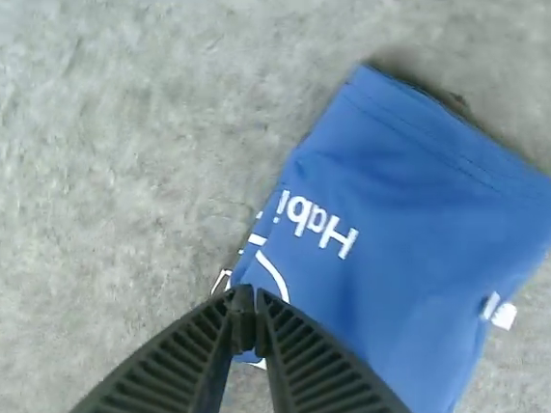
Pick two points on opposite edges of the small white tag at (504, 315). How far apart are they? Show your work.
True size ≈ 1.5 cm
Edges: (499, 326), (510, 303)
Size in the image = √((510 − 499)² + (326 − 303)²) = 25 px
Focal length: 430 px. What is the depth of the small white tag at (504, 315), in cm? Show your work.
Depth = focal length × true size / size in the image = 430 × 1.5 / 25 = 25.8 cm
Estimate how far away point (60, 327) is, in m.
0.250
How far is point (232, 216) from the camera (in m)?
0.251
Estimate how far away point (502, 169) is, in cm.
23.1
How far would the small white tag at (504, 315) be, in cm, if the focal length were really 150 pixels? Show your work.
Depth = focal length × true size / size in the image = 150 × 1.5 / 25 = 9.0 cm
